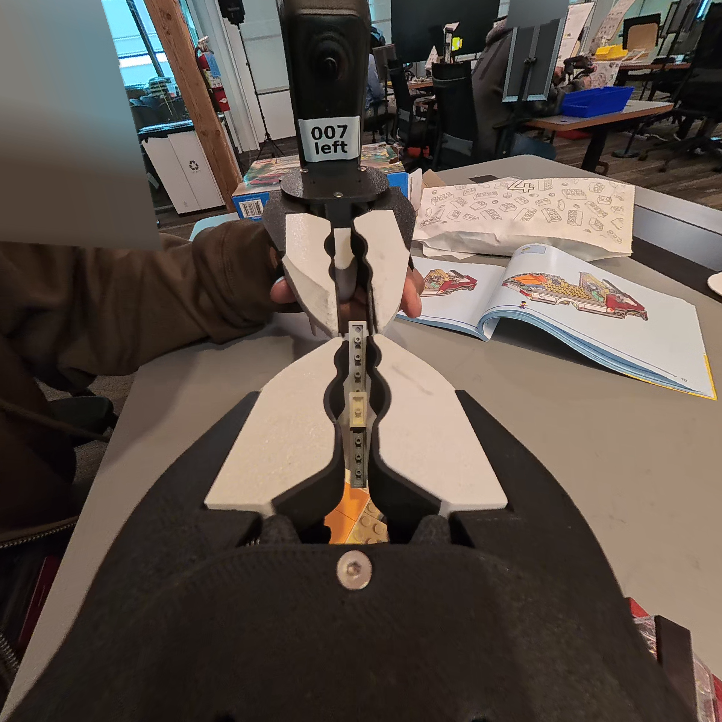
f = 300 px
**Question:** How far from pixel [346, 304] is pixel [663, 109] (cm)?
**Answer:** 274.9

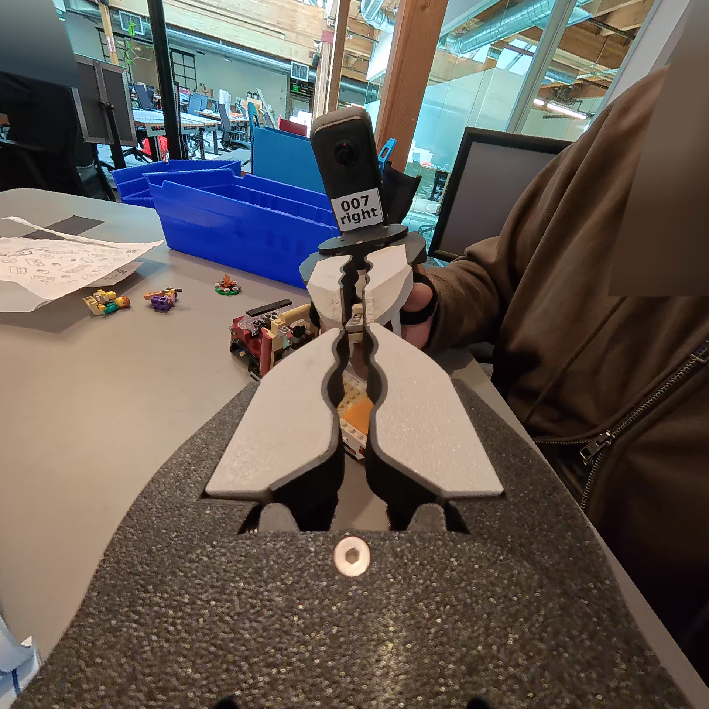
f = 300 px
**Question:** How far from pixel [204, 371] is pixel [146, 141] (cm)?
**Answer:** 540.2

